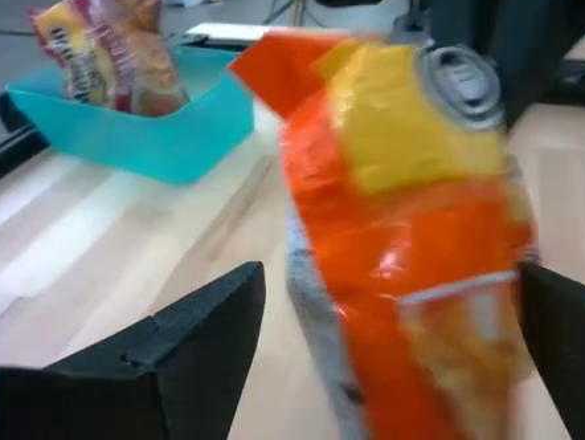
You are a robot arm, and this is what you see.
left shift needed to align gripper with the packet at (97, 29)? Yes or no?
yes

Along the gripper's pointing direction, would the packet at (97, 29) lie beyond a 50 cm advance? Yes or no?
no

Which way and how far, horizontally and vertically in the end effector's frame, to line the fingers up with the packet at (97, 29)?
left: 23.2 cm and up: 7.3 cm

